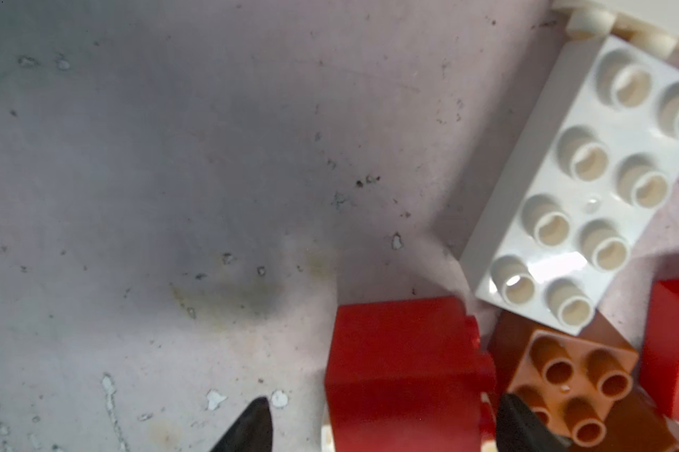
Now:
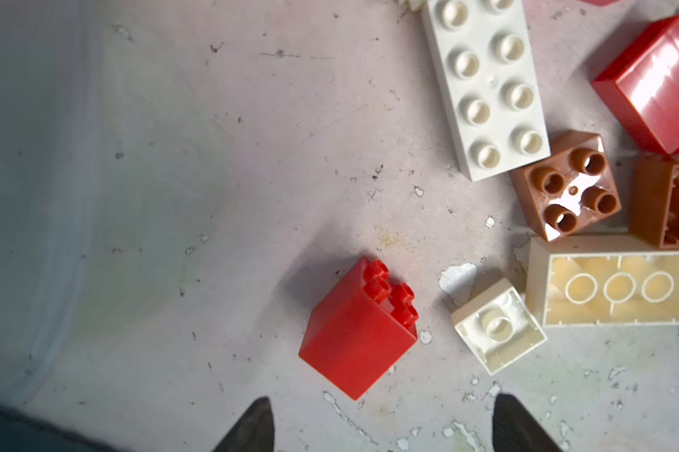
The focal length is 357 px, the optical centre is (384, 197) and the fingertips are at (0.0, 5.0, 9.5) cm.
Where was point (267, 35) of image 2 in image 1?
out of view
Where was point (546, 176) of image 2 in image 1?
[557, 359]
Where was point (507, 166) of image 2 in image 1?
[528, 312]
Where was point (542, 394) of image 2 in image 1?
out of view
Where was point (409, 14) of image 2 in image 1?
[553, 30]
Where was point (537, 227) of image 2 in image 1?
[497, 392]
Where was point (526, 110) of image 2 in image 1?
[601, 271]
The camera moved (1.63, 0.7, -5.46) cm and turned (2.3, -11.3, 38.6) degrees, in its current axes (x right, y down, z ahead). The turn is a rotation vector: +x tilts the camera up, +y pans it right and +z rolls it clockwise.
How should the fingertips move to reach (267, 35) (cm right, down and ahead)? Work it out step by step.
Match in image 1: out of view, so can't triangulate
Estimated depth ~ 14.2 cm
Right of the camera ~ -4.7 cm
Down from the camera ~ -6.1 cm
Offset = (right, down, depth) - fingertips = (-4.7, -6.1, 14.2) - (0.0, 5.0, 9.5) = (-4.7, -11.1, 4.7) cm
Between the fingers? no
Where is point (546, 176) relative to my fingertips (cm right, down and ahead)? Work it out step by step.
Match in image 1: (557, 359)
Lens distortion: small
Corrected for the turn = (557, 359) rotated by (-2.3, 11.3, -38.6) degrees = (737, 208)
Disparity in x = 737 - 546 = 191 px
Pixels from centre = 737 - 384 = 353 px
Depth = (focal length * move right - pixels from centre * move ahead) / disparity = (357 * 1.63 - 353 * (-5.46)) / 191 = (581.91 - (-1927.38)) / 191 = 2509.29 / 191 = 13.1 cm
Right of the camera = (x - centre x) * depth / focal length = (546 - 384) * 13.1 / 357 = 5.9 cm
Down from the camera = (y - centre y) * depth / focal length = (176 - 197) * 13.1 / 357 = -0.8 cm
Offset = (right, down, depth) - fingertips = (5.9, -0.8, 13.1) - (0.0, 5.0, 9.5) = (5.9, -5.8, 3.6) cm
Between the fingers? no
